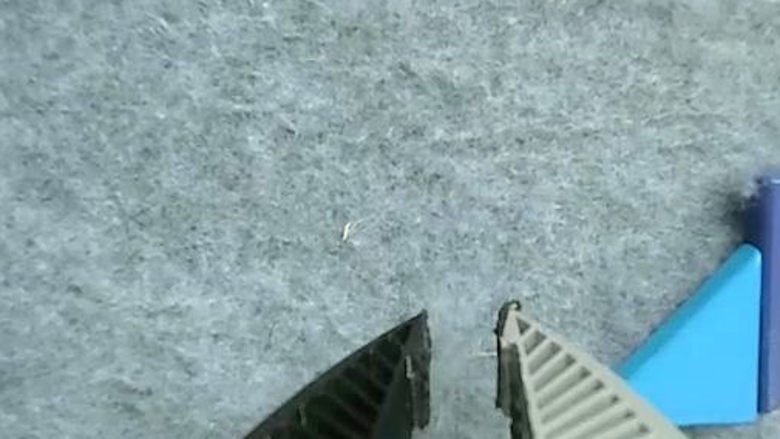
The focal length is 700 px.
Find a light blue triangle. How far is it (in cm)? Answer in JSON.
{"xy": [698, 360], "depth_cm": 13.2}
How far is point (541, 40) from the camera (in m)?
0.130
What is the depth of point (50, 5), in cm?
13.1
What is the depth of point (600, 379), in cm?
10.1
